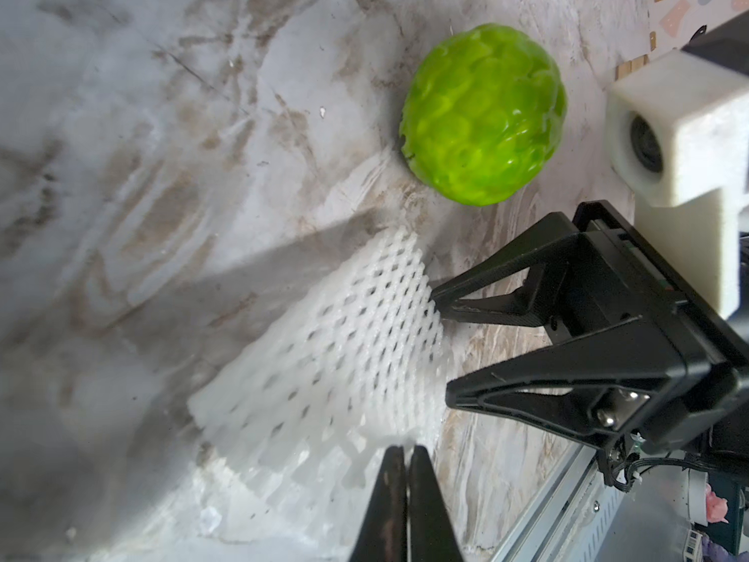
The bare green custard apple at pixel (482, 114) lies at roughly 13cm from the camera.
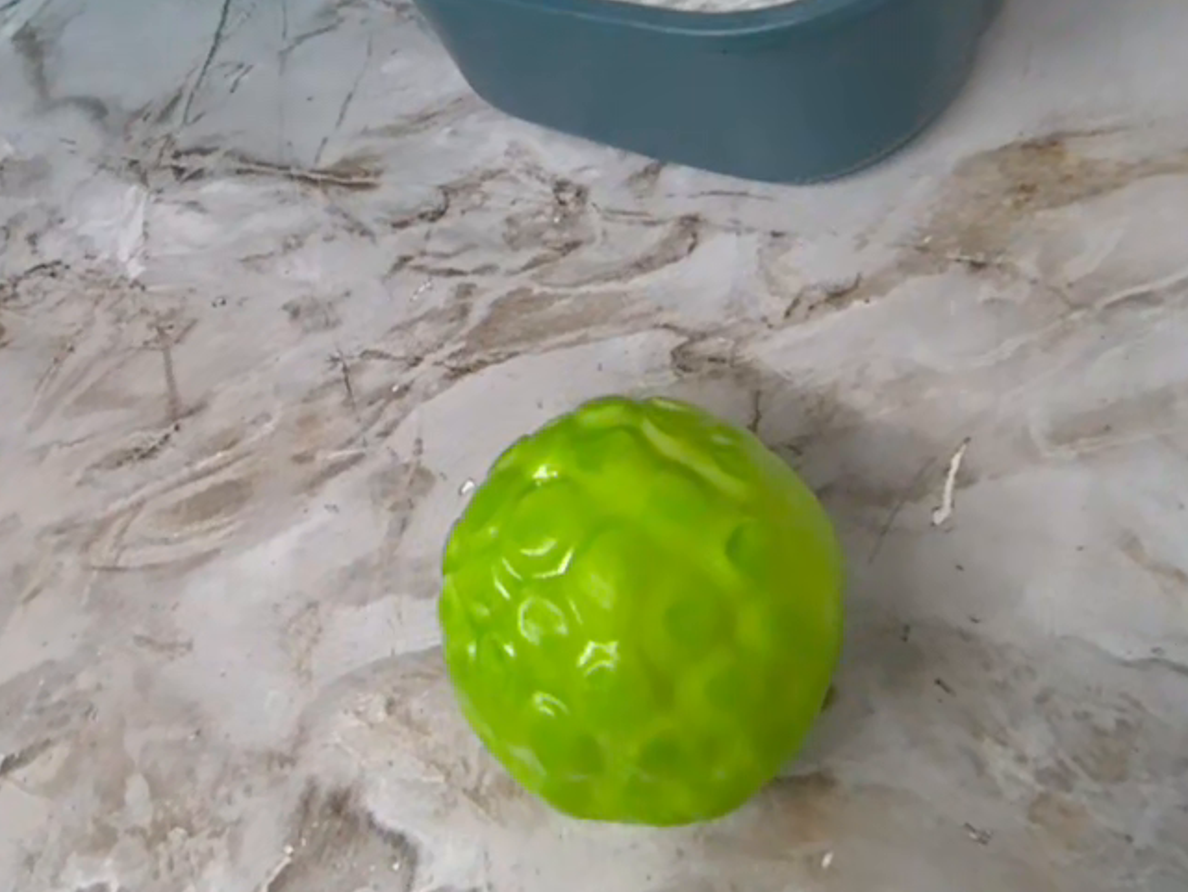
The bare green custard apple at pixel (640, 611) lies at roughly 20cm from the camera.
